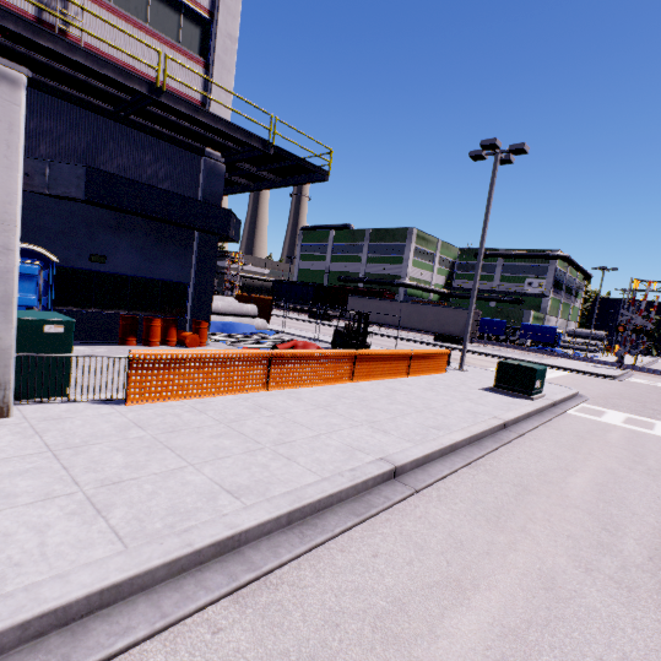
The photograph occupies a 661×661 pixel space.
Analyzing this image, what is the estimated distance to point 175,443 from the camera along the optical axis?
5.77m

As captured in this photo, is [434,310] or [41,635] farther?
[434,310]

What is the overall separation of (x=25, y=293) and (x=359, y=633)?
12319 millimetres

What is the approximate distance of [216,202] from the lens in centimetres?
1663

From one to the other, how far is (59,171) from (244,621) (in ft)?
44.8

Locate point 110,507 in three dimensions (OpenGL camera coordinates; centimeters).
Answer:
(-223, -181, -396)

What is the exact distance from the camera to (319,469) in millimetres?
5489

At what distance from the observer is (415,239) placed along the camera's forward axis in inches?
2339

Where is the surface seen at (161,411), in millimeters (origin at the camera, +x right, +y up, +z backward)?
(-3058, -1487, -7113)

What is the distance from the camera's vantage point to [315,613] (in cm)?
322

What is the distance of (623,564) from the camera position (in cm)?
449

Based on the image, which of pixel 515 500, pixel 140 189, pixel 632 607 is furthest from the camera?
pixel 140 189

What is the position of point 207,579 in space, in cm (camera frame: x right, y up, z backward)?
(-108, -220, -338)

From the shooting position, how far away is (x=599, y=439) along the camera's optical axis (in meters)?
10.1

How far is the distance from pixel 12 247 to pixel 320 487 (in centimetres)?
549

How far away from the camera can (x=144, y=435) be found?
5897mm

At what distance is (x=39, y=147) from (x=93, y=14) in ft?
14.2

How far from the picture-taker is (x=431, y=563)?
4.08 meters

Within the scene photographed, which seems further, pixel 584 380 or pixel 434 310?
pixel 434 310

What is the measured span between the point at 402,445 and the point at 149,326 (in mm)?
11186

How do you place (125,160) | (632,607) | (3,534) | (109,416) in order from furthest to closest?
(125,160) → (109,416) → (632,607) → (3,534)

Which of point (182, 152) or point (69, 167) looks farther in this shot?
point (182, 152)

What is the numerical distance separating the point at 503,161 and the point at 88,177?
55.0 ft
